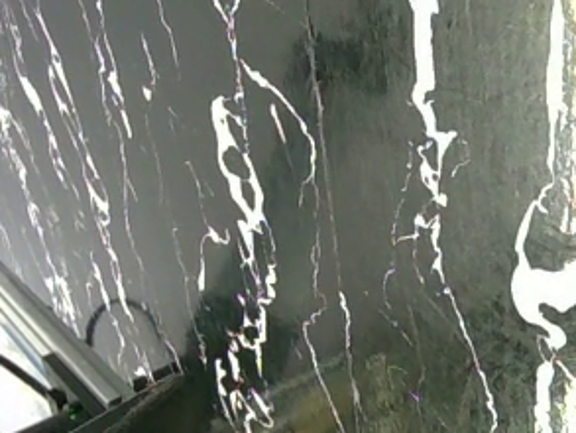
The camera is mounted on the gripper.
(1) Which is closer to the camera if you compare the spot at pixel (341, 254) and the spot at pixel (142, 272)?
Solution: the spot at pixel (341, 254)
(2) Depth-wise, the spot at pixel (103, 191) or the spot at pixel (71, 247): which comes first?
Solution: the spot at pixel (103, 191)
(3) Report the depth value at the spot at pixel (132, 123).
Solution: around 323 millimeters
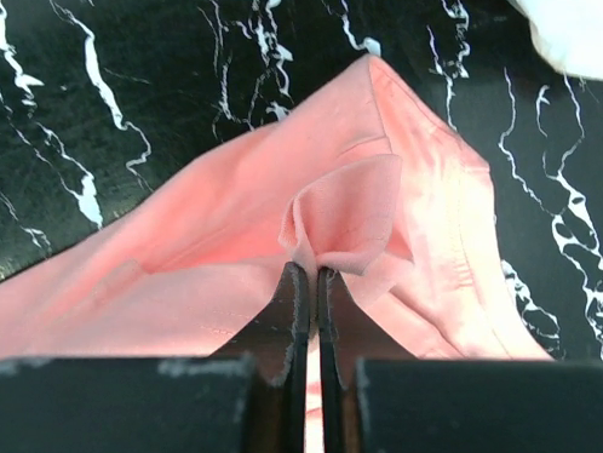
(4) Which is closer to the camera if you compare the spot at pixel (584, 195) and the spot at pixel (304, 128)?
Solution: the spot at pixel (304, 128)
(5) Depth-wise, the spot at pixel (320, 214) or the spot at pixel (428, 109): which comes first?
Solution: the spot at pixel (320, 214)
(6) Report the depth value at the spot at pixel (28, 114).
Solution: around 255 millimeters
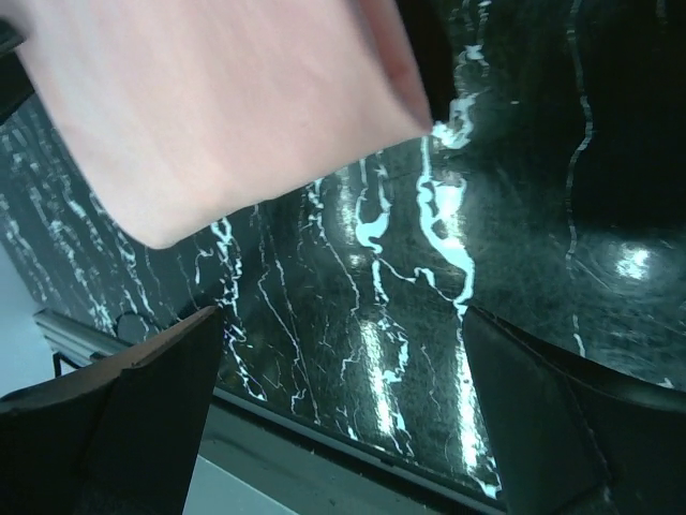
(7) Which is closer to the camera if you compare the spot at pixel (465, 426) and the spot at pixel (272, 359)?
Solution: the spot at pixel (465, 426)
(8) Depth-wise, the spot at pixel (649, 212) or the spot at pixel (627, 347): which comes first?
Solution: the spot at pixel (649, 212)
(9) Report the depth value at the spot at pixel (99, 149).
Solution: around 256 millimeters
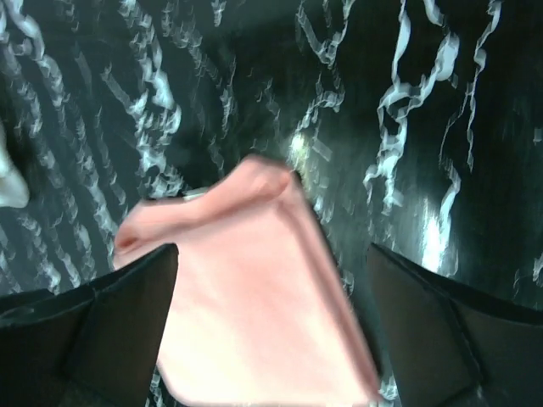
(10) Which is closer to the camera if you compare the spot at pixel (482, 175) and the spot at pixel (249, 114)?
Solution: the spot at pixel (482, 175)
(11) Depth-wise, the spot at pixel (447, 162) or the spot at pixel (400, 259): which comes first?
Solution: the spot at pixel (400, 259)
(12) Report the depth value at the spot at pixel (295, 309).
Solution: around 288 millimeters
